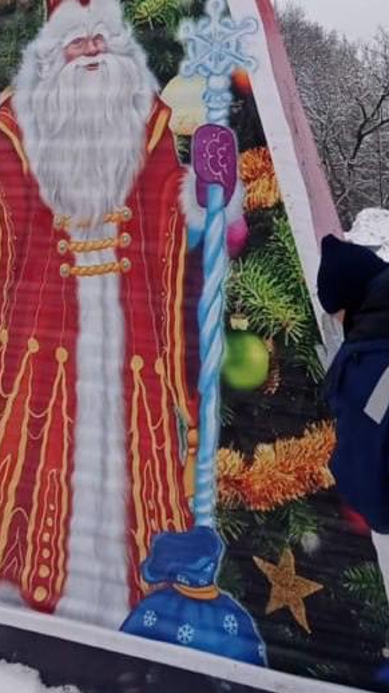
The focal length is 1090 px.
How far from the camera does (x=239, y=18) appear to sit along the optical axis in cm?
350

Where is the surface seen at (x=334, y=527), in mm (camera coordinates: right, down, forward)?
(433, 548, 3507)

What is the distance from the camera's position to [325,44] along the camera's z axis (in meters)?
53.3

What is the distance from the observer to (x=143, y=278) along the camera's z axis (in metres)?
3.76

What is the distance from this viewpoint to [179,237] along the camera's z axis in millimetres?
3682

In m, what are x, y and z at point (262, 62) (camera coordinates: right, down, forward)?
(0.22, -0.93, 3.49)

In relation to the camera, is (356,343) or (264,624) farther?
(264,624)

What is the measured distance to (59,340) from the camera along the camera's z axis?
397cm

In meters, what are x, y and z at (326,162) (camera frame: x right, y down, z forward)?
(4.69, -6.48, 38.25)

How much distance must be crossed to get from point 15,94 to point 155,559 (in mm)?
1764

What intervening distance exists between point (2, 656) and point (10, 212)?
1590mm

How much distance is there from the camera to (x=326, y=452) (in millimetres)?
3519

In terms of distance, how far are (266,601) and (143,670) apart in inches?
21.3

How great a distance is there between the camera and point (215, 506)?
367 centimetres

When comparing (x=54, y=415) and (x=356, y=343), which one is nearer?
(x=356, y=343)

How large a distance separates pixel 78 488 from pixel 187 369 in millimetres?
605

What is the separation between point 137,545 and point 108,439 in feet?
1.18

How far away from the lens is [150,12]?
12.1 feet

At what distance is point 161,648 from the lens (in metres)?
3.70

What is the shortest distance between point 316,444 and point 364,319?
946 mm

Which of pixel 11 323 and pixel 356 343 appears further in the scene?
pixel 11 323
